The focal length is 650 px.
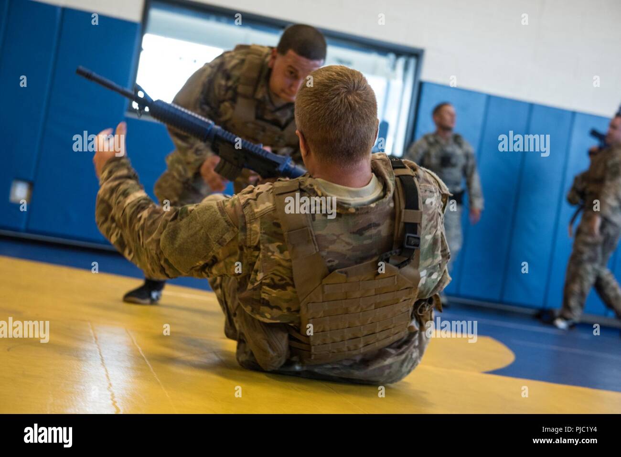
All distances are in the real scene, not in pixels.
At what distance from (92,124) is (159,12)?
4.32ft

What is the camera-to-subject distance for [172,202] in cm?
356

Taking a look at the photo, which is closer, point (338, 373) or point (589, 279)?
point (338, 373)

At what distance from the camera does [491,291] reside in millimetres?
7188

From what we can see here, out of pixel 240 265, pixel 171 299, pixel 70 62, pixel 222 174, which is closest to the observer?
pixel 240 265

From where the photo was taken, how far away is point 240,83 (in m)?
3.37

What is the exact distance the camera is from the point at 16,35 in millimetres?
6035

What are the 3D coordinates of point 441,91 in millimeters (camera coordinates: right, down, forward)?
(1417, -1481, 7023)

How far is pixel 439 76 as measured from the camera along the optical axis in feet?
23.3

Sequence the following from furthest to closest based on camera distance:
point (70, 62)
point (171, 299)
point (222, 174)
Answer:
point (70, 62) > point (171, 299) > point (222, 174)

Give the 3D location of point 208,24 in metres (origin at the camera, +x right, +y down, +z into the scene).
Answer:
(-1.03, -2.07, 6.58)

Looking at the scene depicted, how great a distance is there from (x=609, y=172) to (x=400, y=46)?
2.50 metres

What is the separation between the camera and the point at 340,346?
6.87 ft

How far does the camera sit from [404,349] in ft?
7.43

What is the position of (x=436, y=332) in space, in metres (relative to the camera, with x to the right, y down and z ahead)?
(0.84, 0.69, 4.35)

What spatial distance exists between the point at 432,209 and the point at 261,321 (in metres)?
0.65

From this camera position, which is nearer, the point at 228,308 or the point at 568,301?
the point at 228,308

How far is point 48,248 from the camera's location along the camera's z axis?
5.94 metres

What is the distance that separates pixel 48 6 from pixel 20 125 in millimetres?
1136

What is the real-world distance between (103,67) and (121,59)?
188 mm

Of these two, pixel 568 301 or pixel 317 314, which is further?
pixel 568 301

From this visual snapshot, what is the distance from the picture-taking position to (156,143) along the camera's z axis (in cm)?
634

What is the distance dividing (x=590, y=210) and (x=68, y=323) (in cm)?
527
